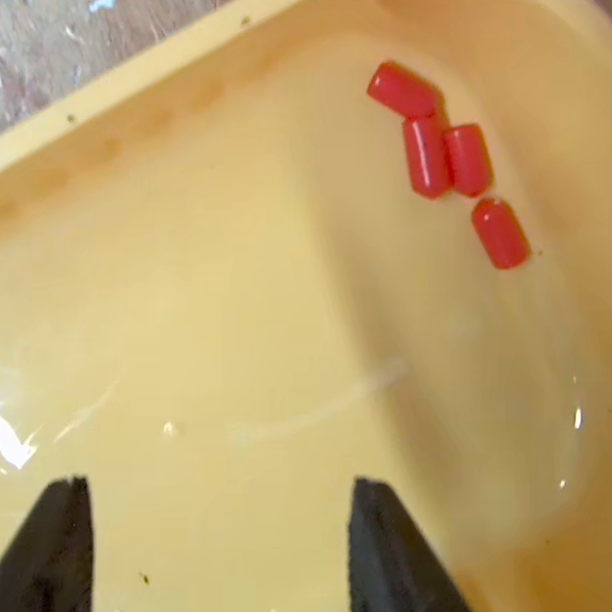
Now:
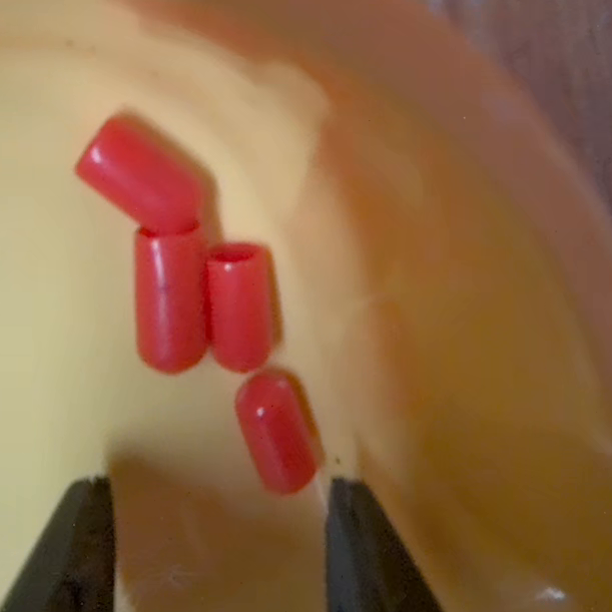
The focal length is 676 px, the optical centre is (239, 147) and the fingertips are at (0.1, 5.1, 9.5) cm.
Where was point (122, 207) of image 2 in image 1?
[393, 109]
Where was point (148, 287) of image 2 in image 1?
[413, 149]
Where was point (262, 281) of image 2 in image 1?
[478, 144]
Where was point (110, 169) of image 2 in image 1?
[384, 90]
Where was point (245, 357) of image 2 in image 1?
[474, 187]
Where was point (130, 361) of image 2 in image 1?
[408, 193]
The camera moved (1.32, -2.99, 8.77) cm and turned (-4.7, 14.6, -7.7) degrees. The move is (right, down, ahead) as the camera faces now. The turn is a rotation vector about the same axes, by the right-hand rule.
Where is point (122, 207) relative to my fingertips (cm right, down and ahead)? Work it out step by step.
Same point in image 1: (393, 109)
Lens distortion: small
Without the rotation = (393, 109) rotated by (4.7, -14.6, 7.7) degrees = (226, 64)
Parallax in y = 64 - 207 = -143 px
Pixels from centre = 64 - 147 = -83 px
Depth = (focal length * move down - pixels from centre * move ahead) / parallax = (676 * (-2.99) - (-83) * 8.77) / (-143) = (-2021.24 - (-727.91)) / (-143) = -1293.33 / (-143) = 9.0 cm
Right of the camera = (x - centre x) * depth / focal length = (122 - 239) * 9.0 / 676 = -1.6 cm
Down from the camera = (y - centre y) * depth / focal length = (207 - 147) * 9.0 / 676 = 0.8 cm
Offset = (right, down, depth) - fingertips = (-1.6, 0.8, 9.0) - (0.1, 5.1, 9.5) = (-1.7, -4.3, -0.5) cm
Between the fingers? no
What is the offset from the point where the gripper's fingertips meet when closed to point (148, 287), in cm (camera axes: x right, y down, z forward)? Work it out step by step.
Same point in image 1: (413, 149)
Lens distortion: small
Without the rotation = (413, 149) rotated by (4.7, -14.6, 7.7) degrees = (240, 105)
Parallax in y = 105 - 287 = -182 px
Pixels from centre = 105 - 147 = -42 px
Depth = (focal length * move down - pixels from centre * move ahead) / parallax = (676 * (-2.99) - (-42) * 8.77) / (-182) = (-2021.24 - (-368.34)) / (-182) = -1652.9 / (-182) = 9.1 cm
Right of the camera = (x - centre x) * depth / focal length = (148 - 239) * 9.1 / 676 = -1.2 cm
Down from the camera = (y - centre y) * depth / focal length = (287 - 147) * 9.1 / 676 = 1.9 cm
Offset = (right, down, depth) - fingertips = (-1.2, 1.9, 9.1) - (0.1, 5.1, 9.5) = (-1.3, -3.2, -0.4) cm
Between the fingers? no
